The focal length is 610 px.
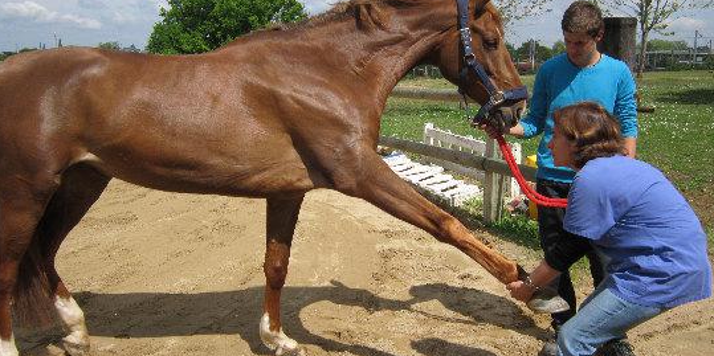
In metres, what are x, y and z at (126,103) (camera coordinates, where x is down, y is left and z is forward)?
(-0.38, 1.17, 3.08)

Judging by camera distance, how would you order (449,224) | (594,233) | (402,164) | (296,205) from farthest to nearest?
(402,164) > (296,205) > (449,224) > (594,233)

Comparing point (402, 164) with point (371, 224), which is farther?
point (402, 164)

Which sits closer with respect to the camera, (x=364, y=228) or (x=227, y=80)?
(x=227, y=80)

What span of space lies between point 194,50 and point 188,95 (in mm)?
19474

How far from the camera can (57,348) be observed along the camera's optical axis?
12.0 ft

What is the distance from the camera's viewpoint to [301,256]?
5.18m

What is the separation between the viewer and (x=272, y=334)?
3568 millimetres

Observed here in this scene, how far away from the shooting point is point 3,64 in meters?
3.21

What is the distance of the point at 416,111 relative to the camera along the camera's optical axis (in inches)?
760

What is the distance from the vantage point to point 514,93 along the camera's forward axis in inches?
129

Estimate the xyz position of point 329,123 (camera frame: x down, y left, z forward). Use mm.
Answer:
(-280, 144, 3139)

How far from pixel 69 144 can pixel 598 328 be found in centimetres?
266

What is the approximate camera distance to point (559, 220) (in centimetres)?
333

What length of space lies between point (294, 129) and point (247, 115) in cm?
25

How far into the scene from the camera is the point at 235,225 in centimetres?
606

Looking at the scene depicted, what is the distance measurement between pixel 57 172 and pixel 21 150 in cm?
21

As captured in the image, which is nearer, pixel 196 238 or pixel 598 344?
pixel 598 344

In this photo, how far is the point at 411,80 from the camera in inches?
1137

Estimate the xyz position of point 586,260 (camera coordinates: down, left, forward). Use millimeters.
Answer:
(671, -1871, 5023)

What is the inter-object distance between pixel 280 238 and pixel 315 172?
65 cm

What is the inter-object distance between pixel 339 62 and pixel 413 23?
0.48 meters

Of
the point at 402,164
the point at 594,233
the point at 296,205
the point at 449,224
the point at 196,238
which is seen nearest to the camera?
the point at 594,233
